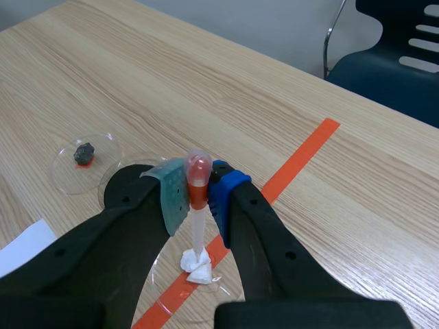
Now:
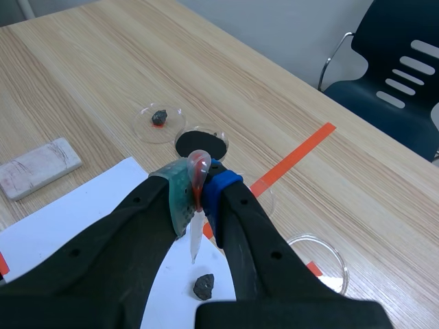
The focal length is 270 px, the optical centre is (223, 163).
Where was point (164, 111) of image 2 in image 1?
[87, 145]
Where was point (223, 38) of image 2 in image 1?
[179, 29]
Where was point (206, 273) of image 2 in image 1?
out of view
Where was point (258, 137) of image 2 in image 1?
[223, 159]
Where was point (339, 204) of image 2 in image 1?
[355, 255]
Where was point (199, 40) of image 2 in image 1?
[149, 38]
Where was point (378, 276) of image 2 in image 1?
out of view
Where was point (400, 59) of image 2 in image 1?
[425, 11]
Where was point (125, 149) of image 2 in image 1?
[36, 208]
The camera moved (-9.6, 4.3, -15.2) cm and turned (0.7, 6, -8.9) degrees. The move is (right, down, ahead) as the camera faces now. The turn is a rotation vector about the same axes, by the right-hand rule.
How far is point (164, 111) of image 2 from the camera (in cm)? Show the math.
Match in image 1: (87, 145)
Lens distortion: small
With the camera's turn undone = (87, 145) rotated by (-0.7, -6, 8.9) degrees = (54, 123)
Disparity in x = 54 - 164 = -110 px
Pixels from centre = 54 - 223 = -169 px
Depth = (focal length * move right - pixels from centre * move ahead) / disparity = (270 * (-9.6) - (-169) * (-15.2)) / (-110) = (-2592 - 2568.8) / (-110) = -5160.8 / (-110) = 46.9 cm
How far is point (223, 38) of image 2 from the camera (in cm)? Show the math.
Match in image 1: (179, 29)
Lens distortion: small
With the camera's turn undone = (179, 29) rotated by (-0.7, -6, 8.9) degrees = (171, 23)
Disparity in x = 171 - 223 = -52 px
Pixels from centre = 171 - 223 = -52 px
Depth = (focal length * move right - pixels from centre * move ahead) / disparity = (270 * (-9.6) - (-52) * (-15.2)) / (-52) = (-2592 - 790.4) / (-52) = -3382.4 / (-52) = 65.0 cm
